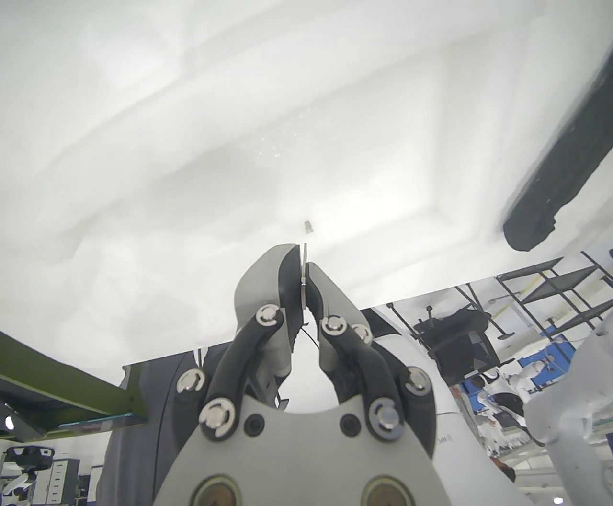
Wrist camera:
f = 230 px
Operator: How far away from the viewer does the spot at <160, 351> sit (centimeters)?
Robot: about 28.1 cm
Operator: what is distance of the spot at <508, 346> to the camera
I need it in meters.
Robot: about 2.727 m
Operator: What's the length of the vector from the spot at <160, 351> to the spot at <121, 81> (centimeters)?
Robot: about 28.4 cm
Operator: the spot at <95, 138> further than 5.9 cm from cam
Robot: yes
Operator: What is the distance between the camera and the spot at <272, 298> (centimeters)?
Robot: about 10.2 cm
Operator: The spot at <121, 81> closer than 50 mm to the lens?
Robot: no
